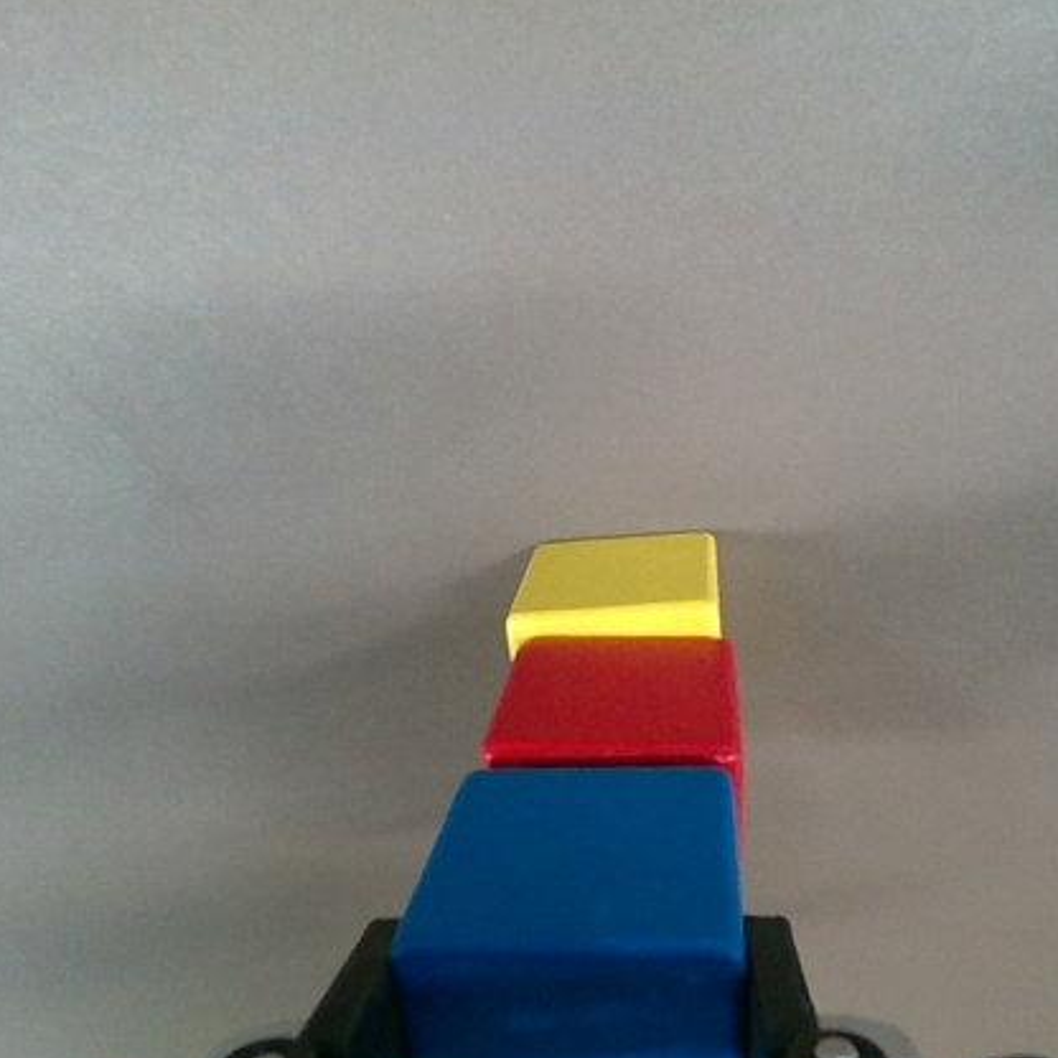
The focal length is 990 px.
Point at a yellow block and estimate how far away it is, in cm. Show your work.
Location: (611, 586)
Endpoints: (514, 600), (719, 582)
Size in the image = √((719 − 514)² + (600 − 582)²) = 206 px
True size ≈ 5.0 cm
Depth = focal length × true size ÷ size in the image = 990 × 5.0 ÷ 206 = 24.0 cm
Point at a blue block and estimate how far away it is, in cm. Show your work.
Location: (570, 932)
Endpoints: (400, 986), (743, 986)
Size in the image = 743 − 400 = 343 px
True size ≈ 4.7 cm
Depth = focal length × true size ÷ size in the image = 990 × 4.7 ÷ 343 = 13.6 cm
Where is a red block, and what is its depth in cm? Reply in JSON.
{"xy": [581, 700], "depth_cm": 20.0}
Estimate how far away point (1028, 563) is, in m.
0.266
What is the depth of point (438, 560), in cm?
27.6
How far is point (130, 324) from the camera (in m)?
0.254
